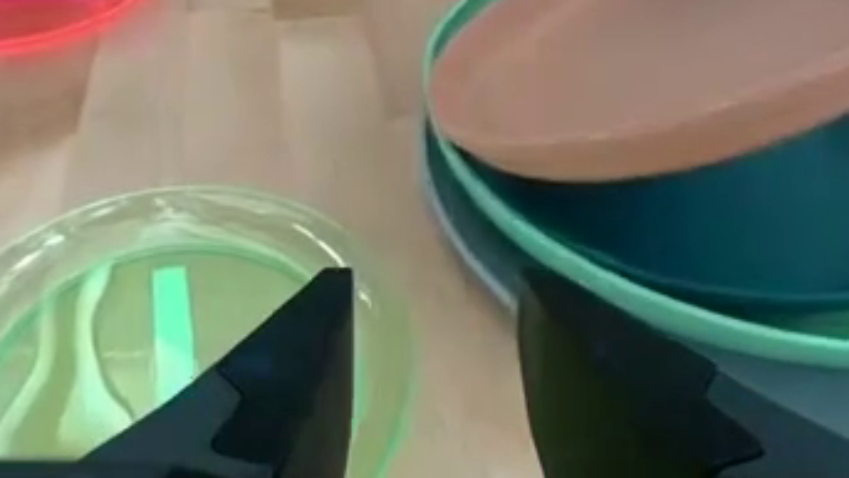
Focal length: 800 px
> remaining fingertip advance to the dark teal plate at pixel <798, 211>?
about 0.179 meters
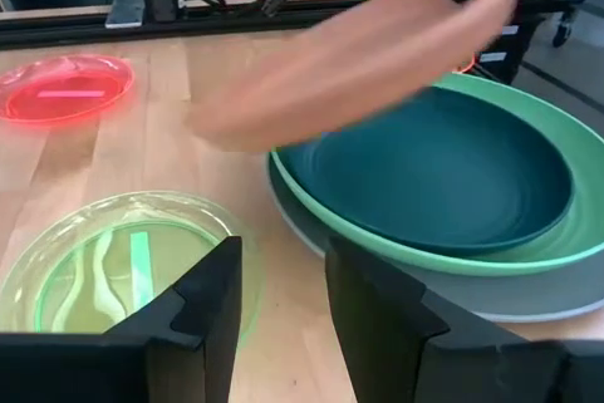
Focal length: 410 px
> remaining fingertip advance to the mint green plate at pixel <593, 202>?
about 0.154 meters
